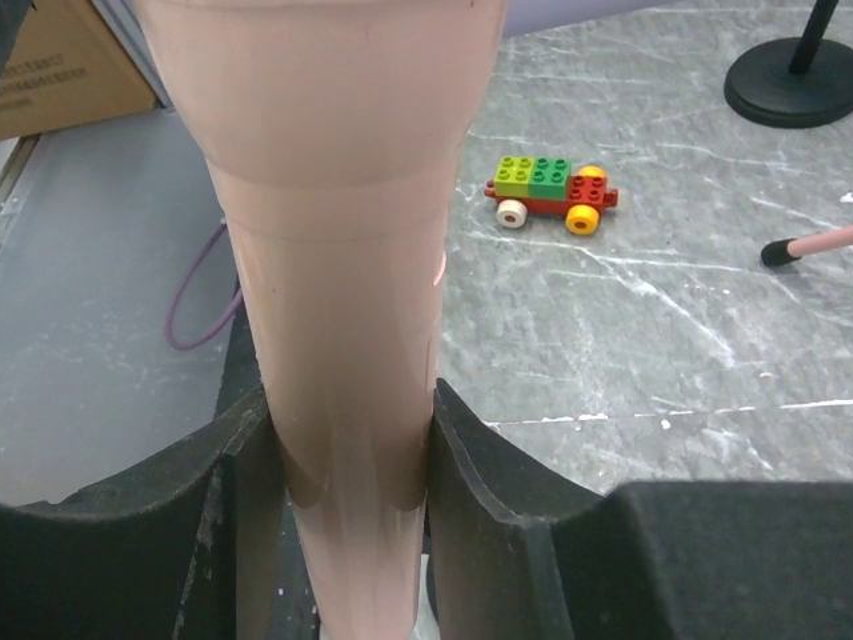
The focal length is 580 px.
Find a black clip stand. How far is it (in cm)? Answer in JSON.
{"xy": [797, 83], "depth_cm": 53.3}
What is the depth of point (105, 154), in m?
0.817
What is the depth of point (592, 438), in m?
0.431
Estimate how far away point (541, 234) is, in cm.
54.3
